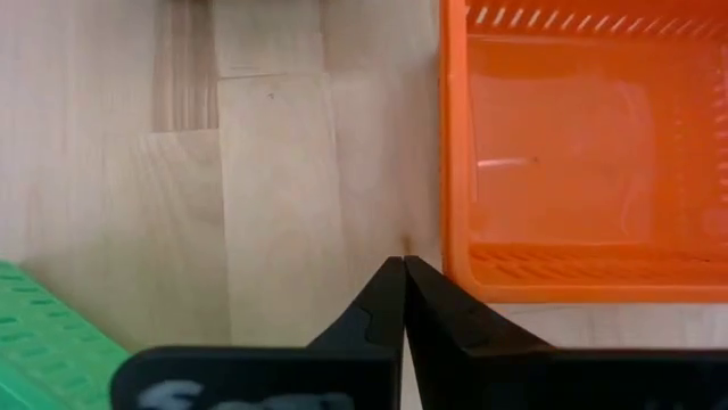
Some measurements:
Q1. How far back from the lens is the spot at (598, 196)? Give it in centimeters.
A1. 14.9cm

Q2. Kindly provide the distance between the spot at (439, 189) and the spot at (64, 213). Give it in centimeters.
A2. 14.6cm

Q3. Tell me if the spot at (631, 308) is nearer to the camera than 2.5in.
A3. No

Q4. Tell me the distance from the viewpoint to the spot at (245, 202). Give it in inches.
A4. 5.7in

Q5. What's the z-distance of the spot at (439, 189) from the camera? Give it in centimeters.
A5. 14.9cm

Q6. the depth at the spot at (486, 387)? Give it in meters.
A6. 0.050m

